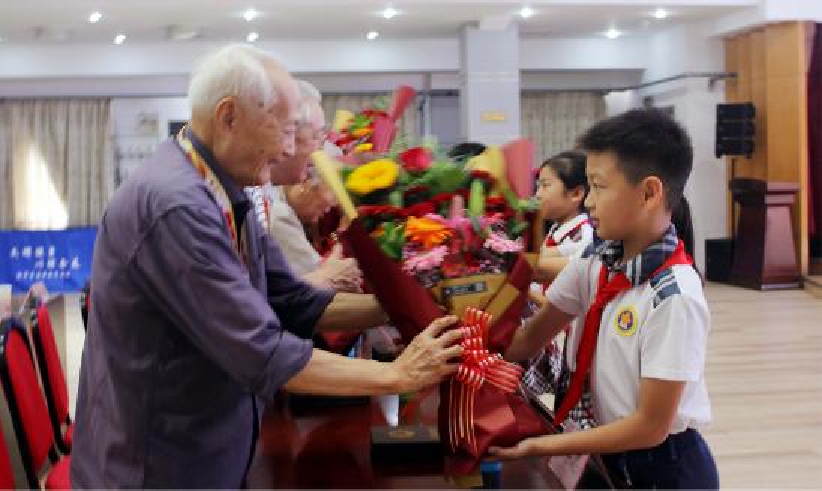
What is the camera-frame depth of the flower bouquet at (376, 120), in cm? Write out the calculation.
Edge pixels: (329, 133), (414, 100)
Real span across the line of sight ~ 19.6 cm
Span in pixels = sqrt((414 - 329)**2 + (133 - 100)**2) = 91 px
Focal length ~ 940 px
Distance = focal length * real span / span in pixels = 940 * 19.6 / 91 = 202.5 cm
